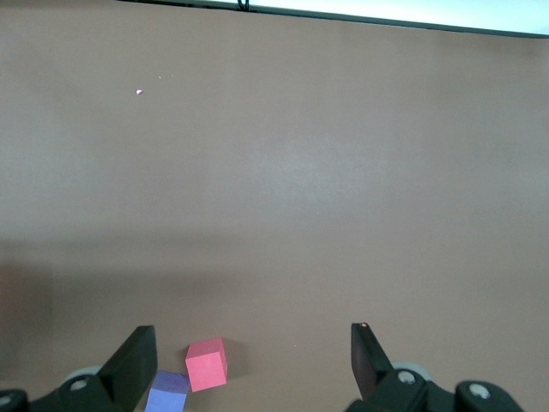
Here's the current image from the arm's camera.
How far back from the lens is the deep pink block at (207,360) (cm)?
About 56.2cm.

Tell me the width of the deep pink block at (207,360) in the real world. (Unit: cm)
About 6.5cm.

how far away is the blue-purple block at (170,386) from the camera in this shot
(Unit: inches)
About 22.6in.

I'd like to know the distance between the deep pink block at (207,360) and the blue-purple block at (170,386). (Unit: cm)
About 8.6cm.

